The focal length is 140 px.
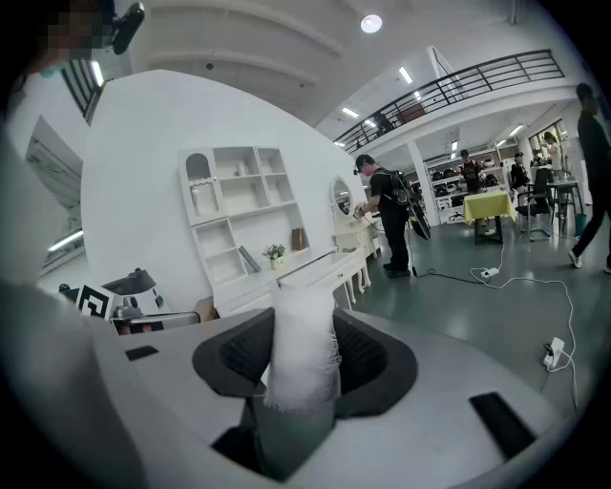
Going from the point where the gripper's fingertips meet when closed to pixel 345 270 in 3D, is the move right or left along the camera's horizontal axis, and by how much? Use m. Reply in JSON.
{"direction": "right", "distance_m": 0.255}

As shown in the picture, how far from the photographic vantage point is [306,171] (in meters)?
1.839

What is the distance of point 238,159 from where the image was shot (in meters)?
1.297

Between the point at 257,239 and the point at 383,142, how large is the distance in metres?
4.229

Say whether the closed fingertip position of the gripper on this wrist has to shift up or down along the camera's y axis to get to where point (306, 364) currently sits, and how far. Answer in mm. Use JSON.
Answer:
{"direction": "down", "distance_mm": 33}

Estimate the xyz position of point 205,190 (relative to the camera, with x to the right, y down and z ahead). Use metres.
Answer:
(-0.785, -0.389, 0.961)

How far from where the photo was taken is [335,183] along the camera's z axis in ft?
6.932

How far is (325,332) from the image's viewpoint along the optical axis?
89 millimetres

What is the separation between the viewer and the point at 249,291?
0.779 m

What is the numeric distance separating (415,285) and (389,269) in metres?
0.557

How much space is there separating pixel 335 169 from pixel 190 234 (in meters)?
2.178

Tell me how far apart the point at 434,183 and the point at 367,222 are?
277.4 cm

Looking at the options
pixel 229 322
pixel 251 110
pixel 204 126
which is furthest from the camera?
pixel 251 110

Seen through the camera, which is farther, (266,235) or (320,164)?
(320,164)

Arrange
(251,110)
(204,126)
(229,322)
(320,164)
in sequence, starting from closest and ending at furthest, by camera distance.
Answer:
(229,322) → (204,126) → (251,110) → (320,164)

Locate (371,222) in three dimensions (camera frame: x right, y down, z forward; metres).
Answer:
(0.948, -0.268, 1.984)

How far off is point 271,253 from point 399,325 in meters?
1.020

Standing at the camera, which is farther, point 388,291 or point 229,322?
point 388,291

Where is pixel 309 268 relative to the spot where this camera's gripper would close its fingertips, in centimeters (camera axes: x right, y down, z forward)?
(3.2, 16.2, 97.3)

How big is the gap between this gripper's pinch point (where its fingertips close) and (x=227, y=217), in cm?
114.0

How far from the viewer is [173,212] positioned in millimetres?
901

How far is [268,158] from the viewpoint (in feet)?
4.815

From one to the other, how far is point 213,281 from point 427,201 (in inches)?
178.36

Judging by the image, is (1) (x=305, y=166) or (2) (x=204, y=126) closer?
(2) (x=204, y=126)

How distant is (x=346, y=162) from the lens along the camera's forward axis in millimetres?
2421

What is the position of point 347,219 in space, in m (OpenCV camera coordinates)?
(0.644, -0.331, 2.181)

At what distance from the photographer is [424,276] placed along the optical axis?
1.515m
